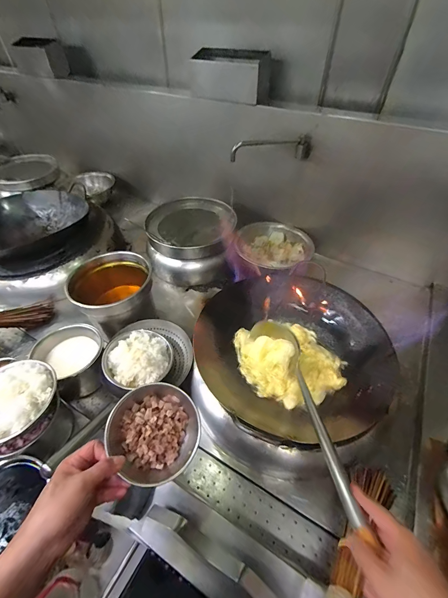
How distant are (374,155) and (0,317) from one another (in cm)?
133.7

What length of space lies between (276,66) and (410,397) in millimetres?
1154

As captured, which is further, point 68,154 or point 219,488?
point 68,154

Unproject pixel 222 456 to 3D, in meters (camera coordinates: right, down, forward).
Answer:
(-0.003, 0.383, 0.680)

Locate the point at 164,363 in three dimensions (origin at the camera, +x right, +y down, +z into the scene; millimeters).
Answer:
(-157, 169, 734)

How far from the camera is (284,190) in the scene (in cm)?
106.0

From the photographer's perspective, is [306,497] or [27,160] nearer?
[306,497]

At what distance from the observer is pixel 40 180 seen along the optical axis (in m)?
1.427

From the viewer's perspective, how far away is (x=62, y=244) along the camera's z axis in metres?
1.021

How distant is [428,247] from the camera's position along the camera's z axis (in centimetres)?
99.3

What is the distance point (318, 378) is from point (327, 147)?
2.529 ft

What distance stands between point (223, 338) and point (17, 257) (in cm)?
78.9

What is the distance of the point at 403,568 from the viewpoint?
29.0 centimetres

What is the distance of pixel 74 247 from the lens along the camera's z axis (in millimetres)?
1046

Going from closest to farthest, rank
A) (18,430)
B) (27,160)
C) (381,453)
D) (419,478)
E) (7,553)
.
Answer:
(7,553) → (18,430) → (419,478) → (381,453) → (27,160)

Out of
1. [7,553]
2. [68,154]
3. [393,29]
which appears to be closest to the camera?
[7,553]

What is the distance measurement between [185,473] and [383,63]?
127.4 cm

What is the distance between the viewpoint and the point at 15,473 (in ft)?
1.771

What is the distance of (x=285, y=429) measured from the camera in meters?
0.614

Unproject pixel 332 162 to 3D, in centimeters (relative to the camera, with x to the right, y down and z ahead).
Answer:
(38.0, -47.9, 98.2)

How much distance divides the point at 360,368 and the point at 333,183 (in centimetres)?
69.5

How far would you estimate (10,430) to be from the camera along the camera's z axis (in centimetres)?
50.8

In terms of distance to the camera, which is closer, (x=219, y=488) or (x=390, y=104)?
(x=219, y=488)
